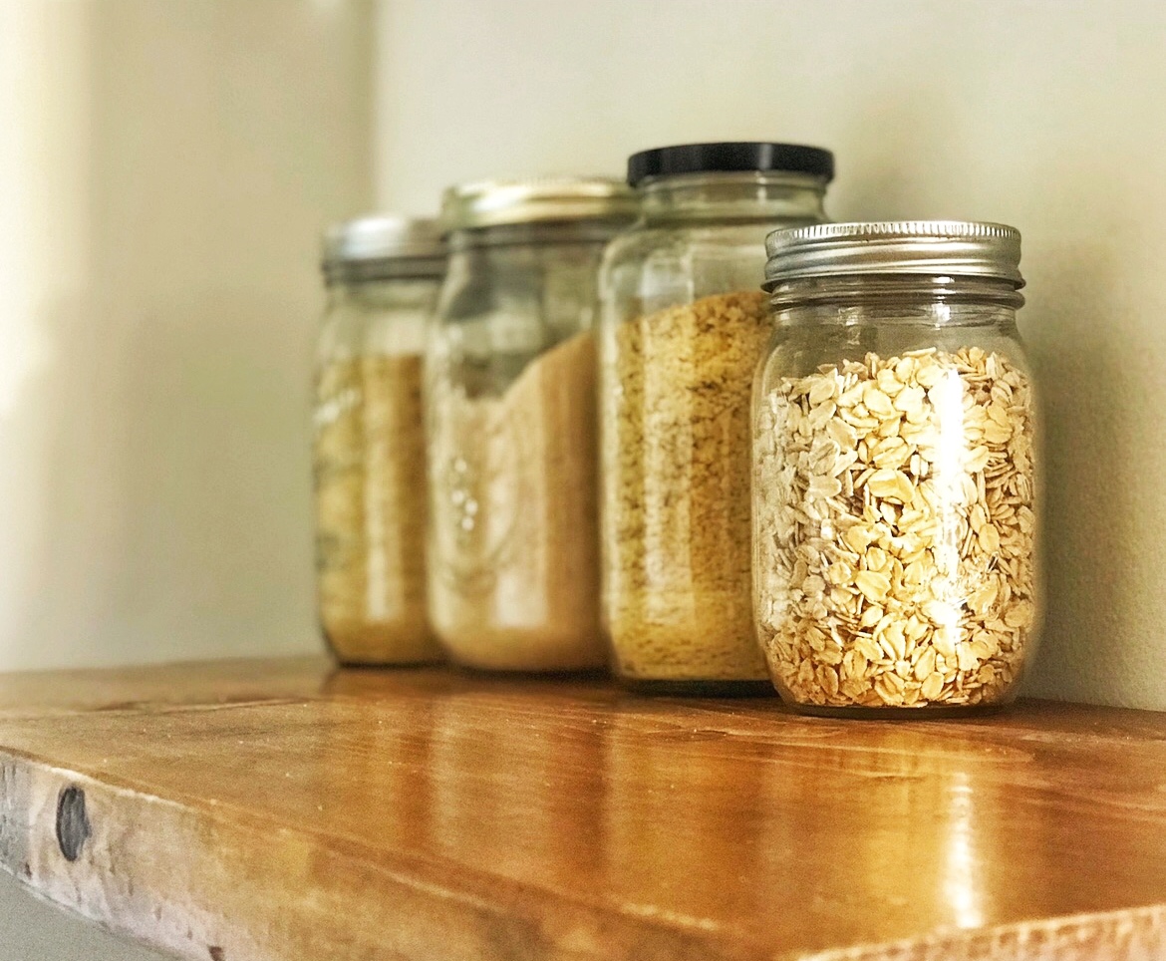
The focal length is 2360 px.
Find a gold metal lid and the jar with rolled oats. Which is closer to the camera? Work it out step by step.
Gold metal lid: at (536, 200), depth ≈ 80.9 cm
Jar with rolled oats: at (897, 469), depth ≈ 65.5 cm
Depths: 65.5 < 80.9
Closer: jar with rolled oats
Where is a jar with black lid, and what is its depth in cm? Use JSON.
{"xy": [688, 404], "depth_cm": 73.0}
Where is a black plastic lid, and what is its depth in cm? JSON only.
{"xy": [730, 159], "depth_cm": 73.3}
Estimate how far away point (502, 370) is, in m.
0.808
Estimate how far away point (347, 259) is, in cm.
88.4
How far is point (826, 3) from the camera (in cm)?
78.7
